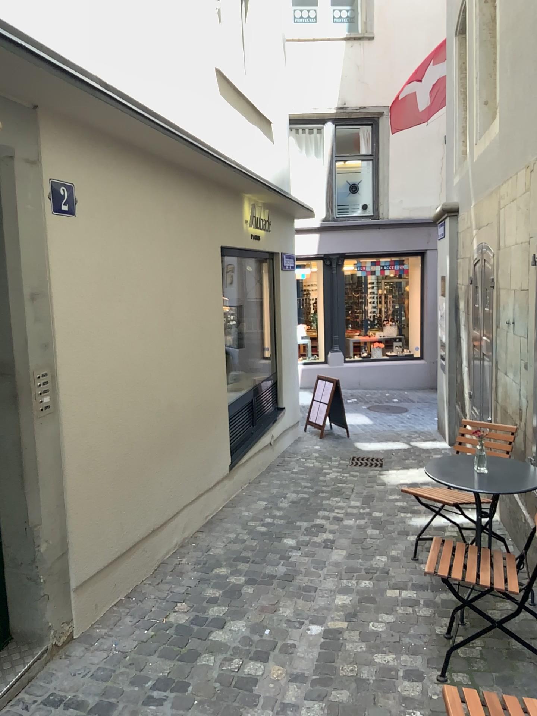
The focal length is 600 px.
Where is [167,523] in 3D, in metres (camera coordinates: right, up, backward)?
(-0.67, -1.11, -3.96)

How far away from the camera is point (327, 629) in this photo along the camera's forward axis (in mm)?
2982

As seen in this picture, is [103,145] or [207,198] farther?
[207,198]

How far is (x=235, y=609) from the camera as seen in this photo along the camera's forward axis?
10.5 feet

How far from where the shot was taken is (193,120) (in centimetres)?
439

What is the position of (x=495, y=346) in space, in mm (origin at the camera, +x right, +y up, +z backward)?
(1833, 74, -4875)

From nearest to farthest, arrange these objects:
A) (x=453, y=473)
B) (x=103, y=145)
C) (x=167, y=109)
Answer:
(x=103, y=145)
(x=453, y=473)
(x=167, y=109)

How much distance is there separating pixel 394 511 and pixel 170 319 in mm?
2399

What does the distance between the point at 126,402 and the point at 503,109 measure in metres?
3.23

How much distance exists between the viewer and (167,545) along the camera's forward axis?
3.92 meters

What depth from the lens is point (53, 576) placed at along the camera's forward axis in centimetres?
270

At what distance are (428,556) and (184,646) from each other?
121 cm

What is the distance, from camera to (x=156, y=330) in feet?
12.2

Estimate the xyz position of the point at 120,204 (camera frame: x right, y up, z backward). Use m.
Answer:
(-0.82, 0.83, -3.28)

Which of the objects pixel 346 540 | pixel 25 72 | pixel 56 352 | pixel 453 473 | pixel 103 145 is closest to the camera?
pixel 25 72

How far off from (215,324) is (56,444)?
2.27 m

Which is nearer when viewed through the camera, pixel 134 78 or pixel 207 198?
pixel 134 78

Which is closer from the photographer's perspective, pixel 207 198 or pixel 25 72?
pixel 25 72

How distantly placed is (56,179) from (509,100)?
121 inches

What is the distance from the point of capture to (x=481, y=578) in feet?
8.36

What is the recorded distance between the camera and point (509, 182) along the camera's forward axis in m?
4.26

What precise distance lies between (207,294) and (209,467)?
137 centimetres

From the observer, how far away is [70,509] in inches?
109
